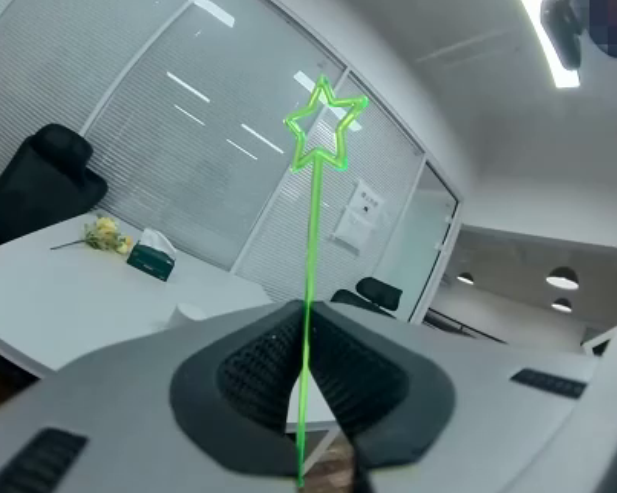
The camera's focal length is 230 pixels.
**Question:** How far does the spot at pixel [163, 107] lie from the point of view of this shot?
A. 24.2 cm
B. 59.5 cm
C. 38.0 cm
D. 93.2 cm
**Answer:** D

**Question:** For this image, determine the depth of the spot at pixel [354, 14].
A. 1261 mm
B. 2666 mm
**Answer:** A

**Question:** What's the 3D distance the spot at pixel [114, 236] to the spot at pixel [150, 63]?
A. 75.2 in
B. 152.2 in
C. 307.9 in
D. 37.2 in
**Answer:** D

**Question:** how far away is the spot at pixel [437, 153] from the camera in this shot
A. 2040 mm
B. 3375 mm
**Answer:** A

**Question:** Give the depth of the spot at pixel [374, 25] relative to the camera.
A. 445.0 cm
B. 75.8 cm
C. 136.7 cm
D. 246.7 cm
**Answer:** C

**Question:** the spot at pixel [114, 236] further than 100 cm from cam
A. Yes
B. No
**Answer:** B

